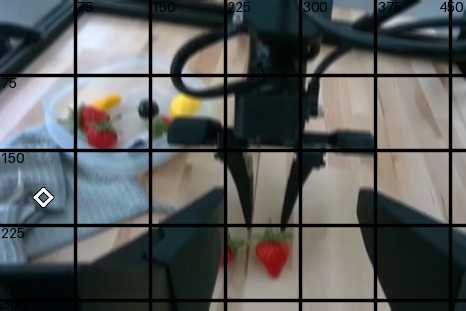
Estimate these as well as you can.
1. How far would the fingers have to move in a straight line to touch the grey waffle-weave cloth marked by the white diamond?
0.316 metres.
